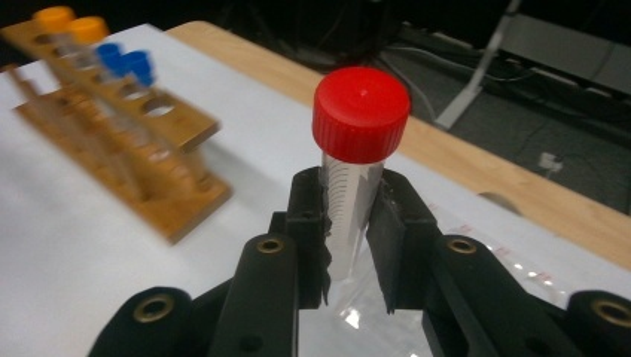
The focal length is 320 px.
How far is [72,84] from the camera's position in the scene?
33.9cm

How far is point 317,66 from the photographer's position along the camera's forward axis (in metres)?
1.597

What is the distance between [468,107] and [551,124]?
0.377 m

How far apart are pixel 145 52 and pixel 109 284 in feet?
0.544

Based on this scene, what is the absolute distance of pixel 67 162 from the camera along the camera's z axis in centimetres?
30.4

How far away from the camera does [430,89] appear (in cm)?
157.9

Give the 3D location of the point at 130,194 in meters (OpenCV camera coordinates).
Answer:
(-0.154, 0.014, 0.268)

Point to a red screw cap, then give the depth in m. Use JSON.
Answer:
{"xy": [360, 113], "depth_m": 0.054}

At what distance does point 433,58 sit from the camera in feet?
5.884

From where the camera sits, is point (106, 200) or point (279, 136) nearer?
point (106, 200)

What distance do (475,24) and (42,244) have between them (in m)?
2.137

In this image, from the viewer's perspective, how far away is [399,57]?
1773 mm

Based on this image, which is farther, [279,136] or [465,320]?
[279,136]

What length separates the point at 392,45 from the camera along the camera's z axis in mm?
1827

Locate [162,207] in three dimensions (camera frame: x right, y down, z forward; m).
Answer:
(-0.123, 0.024, 0.262)

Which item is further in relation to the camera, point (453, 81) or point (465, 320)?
point (453, 81)

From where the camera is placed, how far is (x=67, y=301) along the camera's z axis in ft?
0.729

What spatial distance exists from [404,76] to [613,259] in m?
1.477
